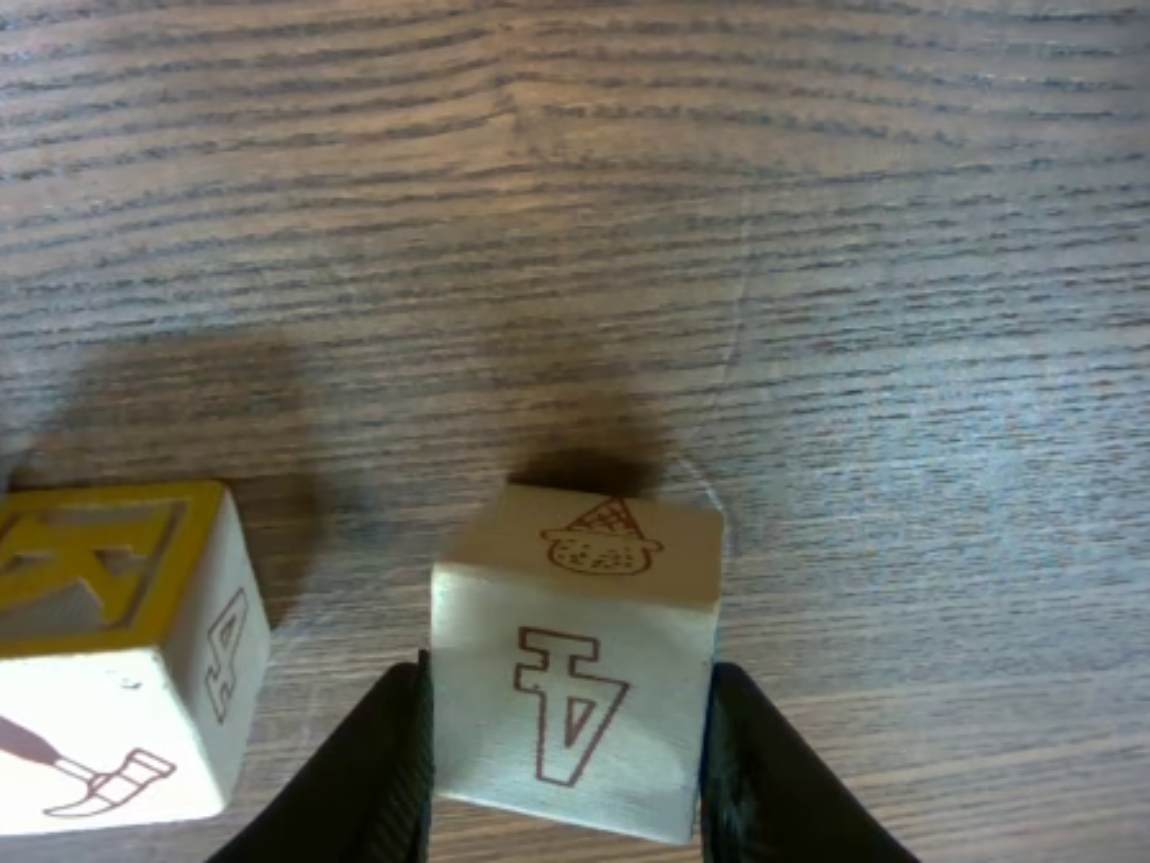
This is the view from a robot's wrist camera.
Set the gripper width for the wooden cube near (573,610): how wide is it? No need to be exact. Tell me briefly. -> It measures about 3 centimetres.
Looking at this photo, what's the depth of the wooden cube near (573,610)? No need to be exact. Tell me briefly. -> The depth is 9 centimetres.
